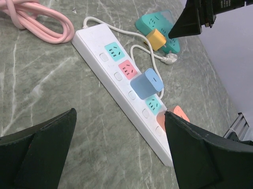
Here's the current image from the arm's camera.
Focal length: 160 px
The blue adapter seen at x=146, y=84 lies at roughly 260 millimeters from the camera.
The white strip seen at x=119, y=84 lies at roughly 268 millimeters from the camera.
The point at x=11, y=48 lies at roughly 214 millimeters from the camera.
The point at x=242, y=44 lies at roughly 620 millimeters from the camera.
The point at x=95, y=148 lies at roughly 234 millimeters from the camera.
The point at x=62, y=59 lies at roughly 255 millimeters from the camera.
